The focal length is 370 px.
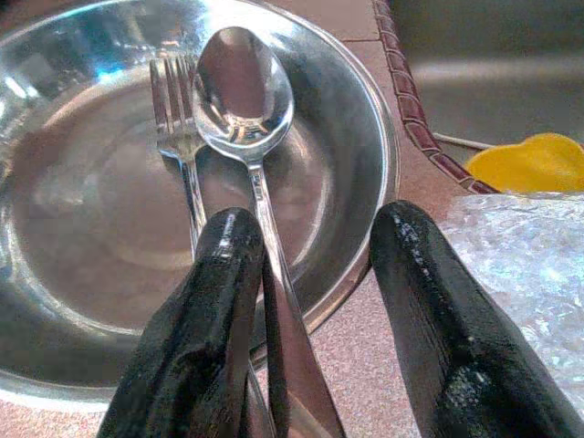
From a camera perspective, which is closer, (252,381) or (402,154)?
(252,381)

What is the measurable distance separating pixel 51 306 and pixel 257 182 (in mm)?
89

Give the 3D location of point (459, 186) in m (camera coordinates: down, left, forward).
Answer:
(-0.013, -0.069, 0.150)

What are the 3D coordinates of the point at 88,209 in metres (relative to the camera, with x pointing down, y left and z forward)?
(-0.004, 0.089, 0.159)

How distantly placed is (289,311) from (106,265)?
0.293 feet

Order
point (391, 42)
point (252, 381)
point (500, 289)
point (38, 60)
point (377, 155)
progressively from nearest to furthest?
1. point (252, 381)
2. point (500, 289)
3. point (377, 155)
4. point (38, 60)
5. point (391, 42)

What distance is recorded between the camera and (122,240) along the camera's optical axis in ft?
0.49

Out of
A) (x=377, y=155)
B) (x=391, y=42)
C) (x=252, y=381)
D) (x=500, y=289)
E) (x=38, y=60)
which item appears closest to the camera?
(x=252, y=381)

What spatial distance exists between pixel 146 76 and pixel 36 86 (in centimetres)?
4.8

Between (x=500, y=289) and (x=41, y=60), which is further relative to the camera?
(x=41, y=60)

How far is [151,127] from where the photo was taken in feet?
0.58

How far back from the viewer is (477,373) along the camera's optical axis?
0.184ft

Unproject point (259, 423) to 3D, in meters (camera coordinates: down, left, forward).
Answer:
(0.040, 0.006, 0.071)

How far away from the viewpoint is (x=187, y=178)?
159mm

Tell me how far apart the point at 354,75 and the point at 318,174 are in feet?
0.14

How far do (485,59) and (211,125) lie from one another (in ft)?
1.26

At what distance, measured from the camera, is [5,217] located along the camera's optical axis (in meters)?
0.15

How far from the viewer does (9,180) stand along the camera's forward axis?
159 millimetres

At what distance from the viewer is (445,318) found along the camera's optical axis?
0.06 m

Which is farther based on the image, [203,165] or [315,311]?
[203,165]

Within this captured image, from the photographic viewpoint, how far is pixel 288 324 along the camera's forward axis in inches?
3.48

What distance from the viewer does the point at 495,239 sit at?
108 mm
